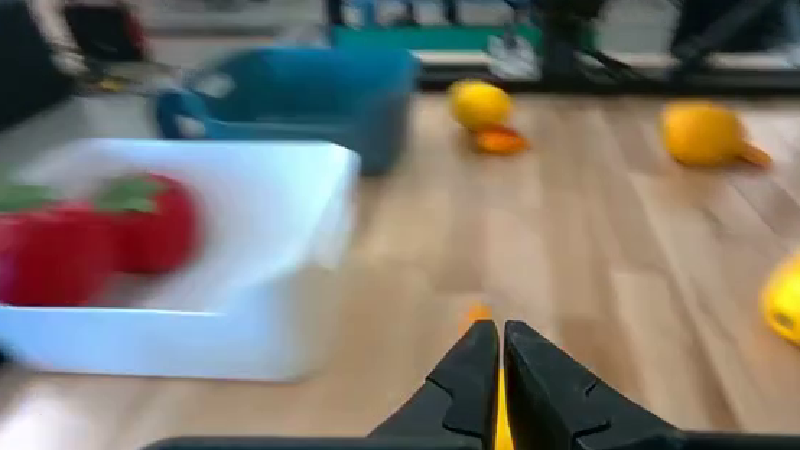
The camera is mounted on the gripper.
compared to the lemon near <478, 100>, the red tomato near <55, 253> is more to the left in this shot.
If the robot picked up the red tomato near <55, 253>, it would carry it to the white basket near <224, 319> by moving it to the right in the frame.
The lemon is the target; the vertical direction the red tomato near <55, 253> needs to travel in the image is up.
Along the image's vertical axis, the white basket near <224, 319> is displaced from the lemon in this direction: down.
